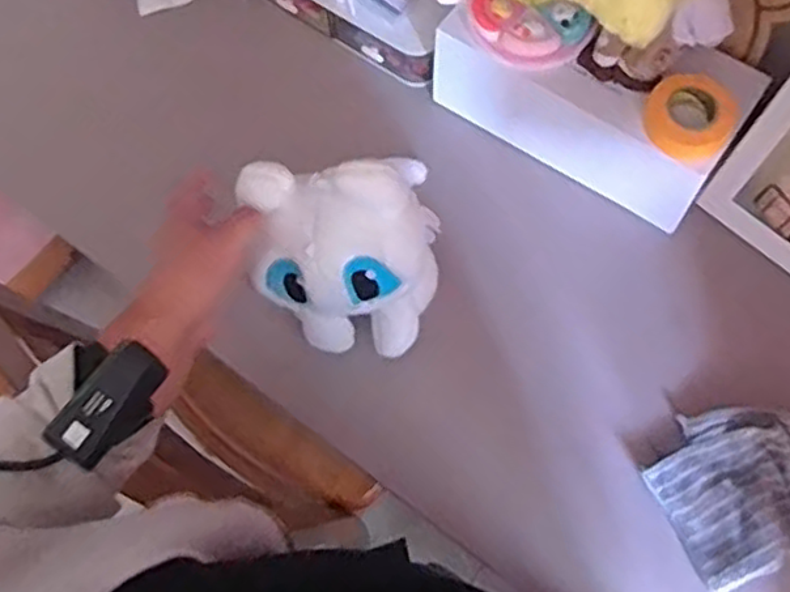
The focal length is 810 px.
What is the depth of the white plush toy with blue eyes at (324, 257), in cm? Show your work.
Edges: (251, 269), (438, 268)
Actual span: about 15.3 cm
Apparent span = sqrt((438 - 251)^2 + (269 - 268)^2) = 187 px
Depth = focal length * actual span / apparent span = 810 * 15.3 / 187 = 66.3 cm
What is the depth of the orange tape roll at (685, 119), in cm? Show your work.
Edges: (641, 117), (740, 117)
Actual span: about 8.5 cm
Apparent span = 740 - 641 = 99 px
Depth = focal length * actual span / apparent span = 810 * 8.5 / 99 = 69.5 cm
